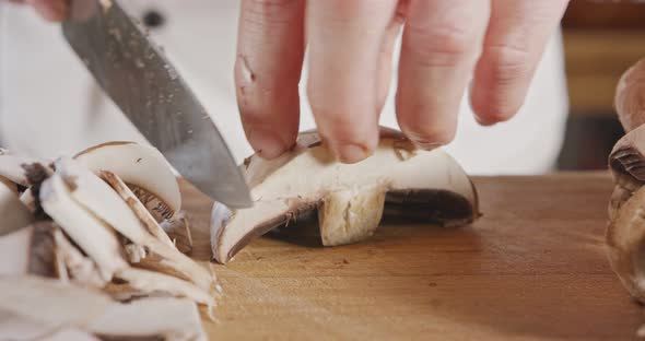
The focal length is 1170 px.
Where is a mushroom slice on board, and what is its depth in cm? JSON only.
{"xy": [344, 192], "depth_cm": 29.9}
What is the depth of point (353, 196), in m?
0.299
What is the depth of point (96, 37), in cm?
28.0
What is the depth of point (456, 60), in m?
0.261
